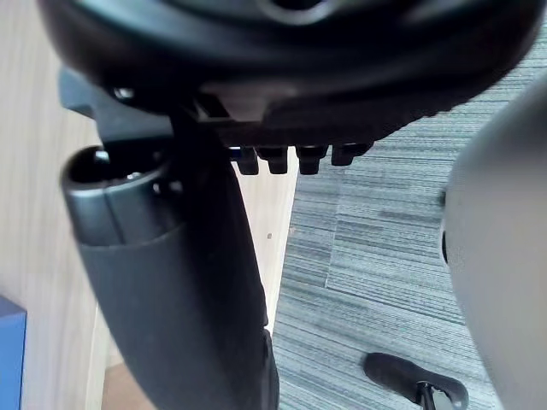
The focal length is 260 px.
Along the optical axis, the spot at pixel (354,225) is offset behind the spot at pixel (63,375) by 34.4 centimetres.
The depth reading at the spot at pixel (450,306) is 51.6 centimetres.
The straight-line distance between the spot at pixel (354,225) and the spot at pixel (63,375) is 53.7 centimetres.
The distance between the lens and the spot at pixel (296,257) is 65.0 centimetres.
